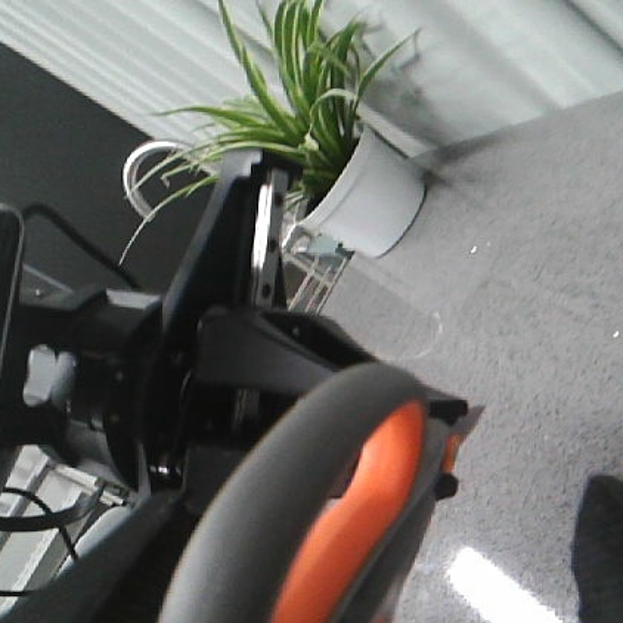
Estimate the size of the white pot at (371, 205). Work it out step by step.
Actual span ≈ 15.0 cm
Edges: (341, 242), (402, 156)
Span in the image = √((402 − 341)² + (242 − 156)²) = 105 px
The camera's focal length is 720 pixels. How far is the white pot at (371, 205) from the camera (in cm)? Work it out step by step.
Depth = focal length × actual span ÷ span in the image = 720 × 15.0 ÷ 105 = 102.9 cm
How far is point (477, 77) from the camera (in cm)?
87.4
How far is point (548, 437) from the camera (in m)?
0.552
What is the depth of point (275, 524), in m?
0.073
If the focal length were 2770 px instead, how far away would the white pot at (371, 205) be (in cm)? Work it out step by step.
Depth = focal length × actual span ÷ span in the image = 2770 × 15.0 ÷ 105 = 395.7 cm
